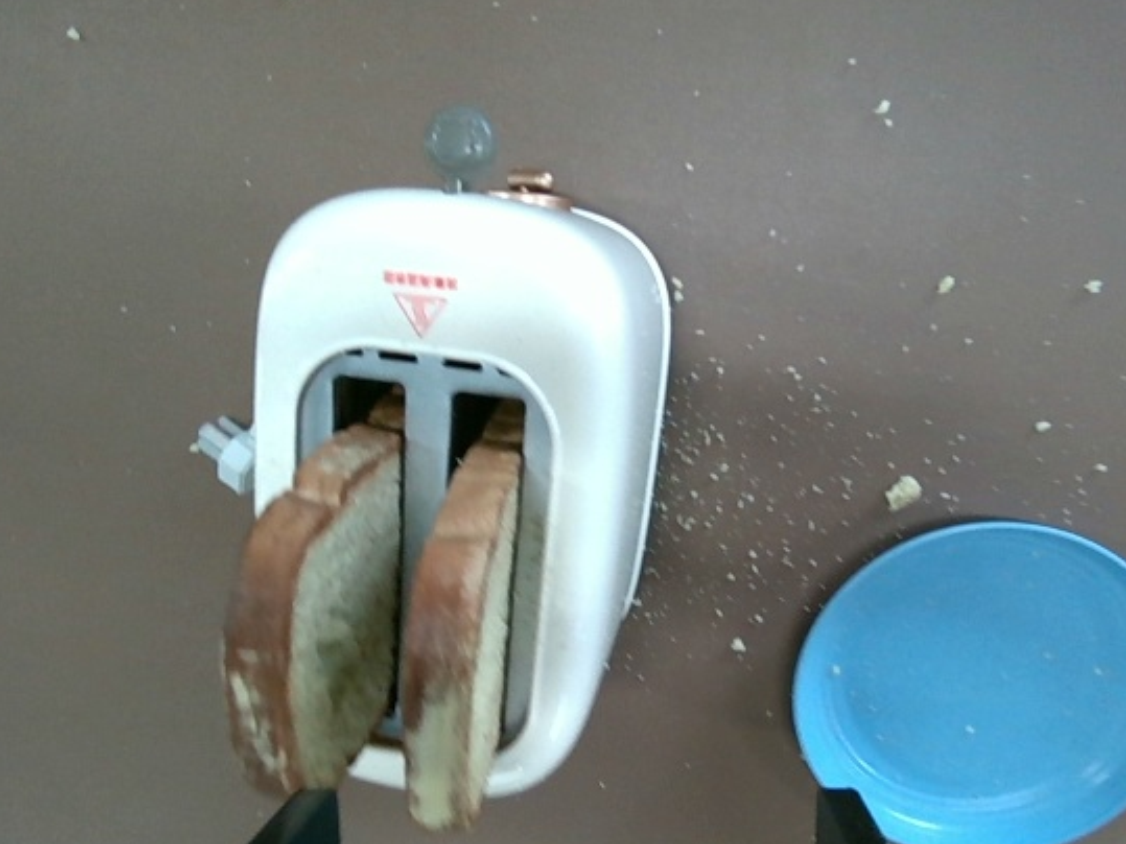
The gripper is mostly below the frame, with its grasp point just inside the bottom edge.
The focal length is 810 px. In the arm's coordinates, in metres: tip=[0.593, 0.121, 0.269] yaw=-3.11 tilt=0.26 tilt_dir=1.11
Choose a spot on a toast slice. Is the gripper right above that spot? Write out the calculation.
Toast slice: pixel (454, 642)
Spot straight below the gripper: (676, 454)
Gap right in the image ≈ -0.041 m
Gap up in the image ≈ 0.011 m, after correcting for the viewing angle (in raw pixels, the point is below the landing spot)
Image right, in the arm's axes = (cos(yaw), sin(yaw)) = (cos(-3.11), sin(-3.11)) = (-1.000, -0.032)
Image up, in the arm's axes = (-sin(yaw), cos(yaw)) = (0.032, -1.000)
Move = gap right × image right + gap up × image up = -0.041 × (-1.000, -0.032) + 0.011 × (0.032, -1.000) = (0.041, -0.010) m
New position = tip + move = (0.593, 0.121) + (0.041, -0.010) = (0.634, 0.111) m
Length of the move = √(0.041² + (-0.010)²) = 0.042 m
Lined up (within 0.02 m)? 0.042 ≥ 0.02, so no
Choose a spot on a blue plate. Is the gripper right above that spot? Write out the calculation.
Blue plate: pixel (993, 684)
Spot straight below the gripper: (676, 454)
Gap right in the image ≈ 0.173 m
Gap up in the image ≈ -0.125 m
Image right, in the arm's axes = (cos(yaw), sin(yaw)) = (cos(-3.11), sin(-3.11)) = (-1.000, -0.032)
Image up, in the arm's axes = (-sin(yaw), cos(yaw)) = (0.032, -1.000)
Move = gap right × image right + gap up × image up = 0.173 × (-1.000, -0.032) + (-0.125) × (0.032, -1.000) = (-0.177, 0.119) m
New position = tip + move = (0.593, 0.121) + (-0.177, 0.119) = (0.416, 0.240) m
Length of the move = √((-0.177)² + 0.119²) = 0.213 m
Lined up (within 0.02 m)? 0.213 ≥ 0.02, so no
